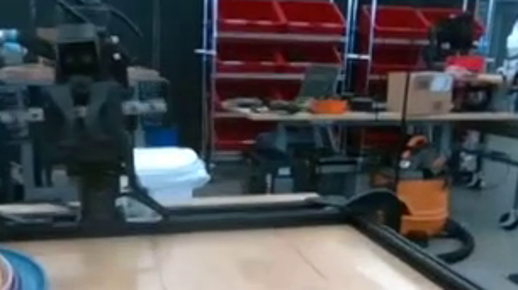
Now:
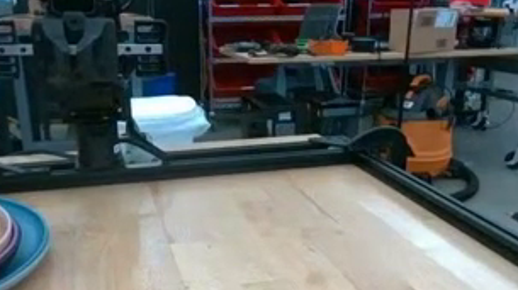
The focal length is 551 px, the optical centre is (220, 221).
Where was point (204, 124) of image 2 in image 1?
[204, 177]
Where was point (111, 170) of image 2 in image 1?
[111, 223]
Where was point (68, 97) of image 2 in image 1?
[74, 152]
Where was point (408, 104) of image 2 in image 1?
[405, 163]
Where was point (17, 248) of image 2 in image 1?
out of view
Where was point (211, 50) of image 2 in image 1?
[213, 104]
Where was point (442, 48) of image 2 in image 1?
[438, 111]
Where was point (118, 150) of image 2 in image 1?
[119, 203]
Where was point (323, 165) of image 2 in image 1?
[319, 225]
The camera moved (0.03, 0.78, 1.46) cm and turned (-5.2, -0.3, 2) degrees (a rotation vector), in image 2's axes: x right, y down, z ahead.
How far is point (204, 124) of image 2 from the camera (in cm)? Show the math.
In image 1: (204, 177)
Lens distortion: small
Without the rotation = (204, 177) rotated by (5.2, 0.3, -2) degrees = (204, 127)
Shift in y = 127 − 124 = 3 px, too small to triangulate
Depth by eye ≈ 255.8 cm
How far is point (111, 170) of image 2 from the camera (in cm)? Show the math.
In image 1: (111, 223)
Lens distortion: small
Without the rotation = (111, 223) rotated by (5.2, 0.3, -2) degrees = (113, 177)
Shift in y = 177 − 170 = 7 px, too small to triangulate
Depth by eye ≈ 72.8 cm
